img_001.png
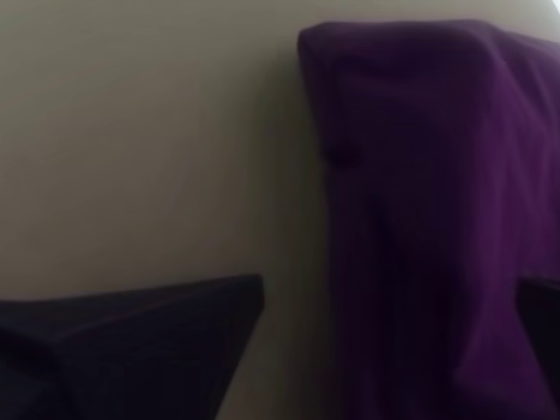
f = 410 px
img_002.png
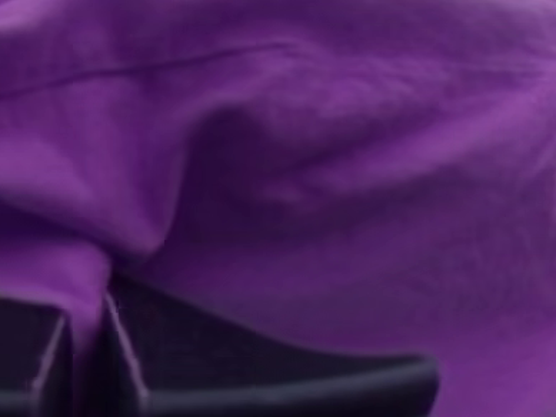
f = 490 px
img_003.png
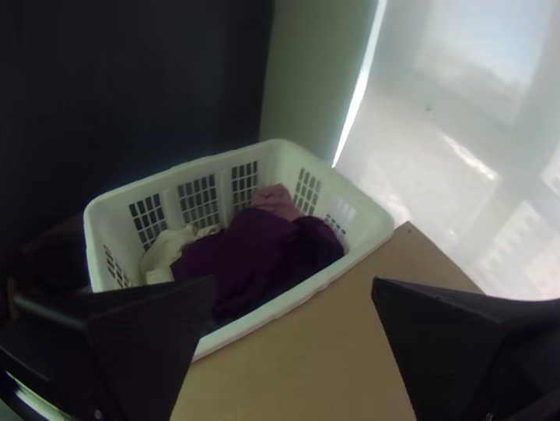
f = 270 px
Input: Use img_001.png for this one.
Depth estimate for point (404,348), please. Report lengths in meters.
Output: Estimated at 0.099 m.
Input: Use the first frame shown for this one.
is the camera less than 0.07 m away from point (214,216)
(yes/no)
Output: no
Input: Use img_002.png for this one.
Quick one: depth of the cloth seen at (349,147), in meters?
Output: Looks like 0.137 m.
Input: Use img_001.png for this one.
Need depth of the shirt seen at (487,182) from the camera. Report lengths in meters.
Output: Depth: 0.094 m.
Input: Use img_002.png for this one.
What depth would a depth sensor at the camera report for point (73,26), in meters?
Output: The depth is 0.100 m.
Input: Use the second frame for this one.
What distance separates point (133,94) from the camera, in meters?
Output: 0.113 m.
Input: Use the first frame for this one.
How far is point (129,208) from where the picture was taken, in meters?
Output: I'd estimate 0.129 m.
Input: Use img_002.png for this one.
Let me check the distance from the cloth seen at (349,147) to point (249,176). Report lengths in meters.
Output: Approximately 0.031 m.
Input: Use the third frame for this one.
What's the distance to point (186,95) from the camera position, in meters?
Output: About 1.040 m from the camera.
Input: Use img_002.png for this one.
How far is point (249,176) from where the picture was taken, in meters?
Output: Close to 0.127 m.
